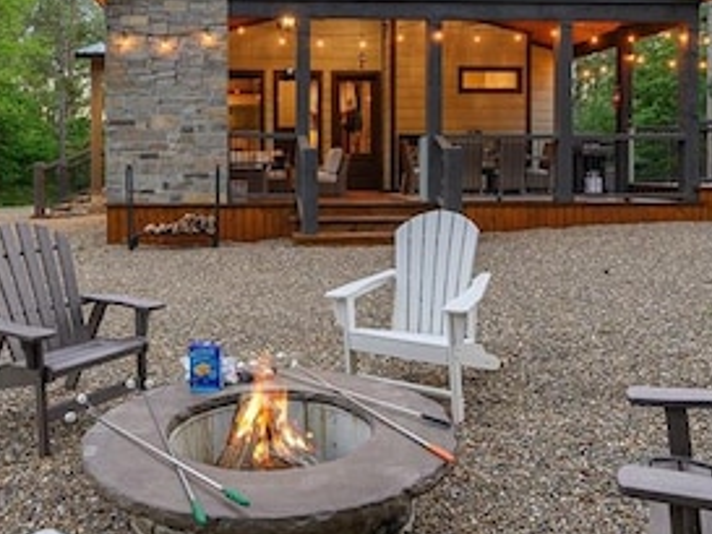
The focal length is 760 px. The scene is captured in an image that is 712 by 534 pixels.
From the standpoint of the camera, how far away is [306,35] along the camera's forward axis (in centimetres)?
975

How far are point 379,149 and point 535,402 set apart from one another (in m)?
9.51

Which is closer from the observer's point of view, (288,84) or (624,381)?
(624,381)

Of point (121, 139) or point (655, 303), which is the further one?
point (121, 139)

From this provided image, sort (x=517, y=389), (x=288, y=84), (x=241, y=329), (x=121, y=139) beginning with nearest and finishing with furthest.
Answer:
(x=517, y=389), (x=241, y=329), (x=121, y=139), (x=288, y=84)

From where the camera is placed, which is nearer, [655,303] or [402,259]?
[402,259]

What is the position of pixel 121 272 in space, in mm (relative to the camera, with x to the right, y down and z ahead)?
(-2420, 38, 7619)

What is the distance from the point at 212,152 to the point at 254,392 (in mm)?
7222

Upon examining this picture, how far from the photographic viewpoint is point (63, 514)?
2.82 metres

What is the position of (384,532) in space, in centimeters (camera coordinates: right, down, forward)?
(7, 81, 249)

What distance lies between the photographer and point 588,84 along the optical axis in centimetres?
2396

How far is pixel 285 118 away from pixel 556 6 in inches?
187

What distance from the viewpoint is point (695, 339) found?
16.6 ft

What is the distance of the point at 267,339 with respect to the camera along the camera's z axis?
5263mm

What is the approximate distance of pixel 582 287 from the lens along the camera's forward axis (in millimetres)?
6662

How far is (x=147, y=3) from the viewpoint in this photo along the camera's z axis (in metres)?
9.27

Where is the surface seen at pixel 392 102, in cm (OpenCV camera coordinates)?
(58, -285, 1294)

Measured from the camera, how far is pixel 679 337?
5.14 m

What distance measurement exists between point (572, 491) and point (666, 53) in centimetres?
2140

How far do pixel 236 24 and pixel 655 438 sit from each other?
864 cm

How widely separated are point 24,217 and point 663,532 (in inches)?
540

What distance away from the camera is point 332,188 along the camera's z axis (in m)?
10.6

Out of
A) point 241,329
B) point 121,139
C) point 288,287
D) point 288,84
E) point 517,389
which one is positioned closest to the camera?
point 517,389
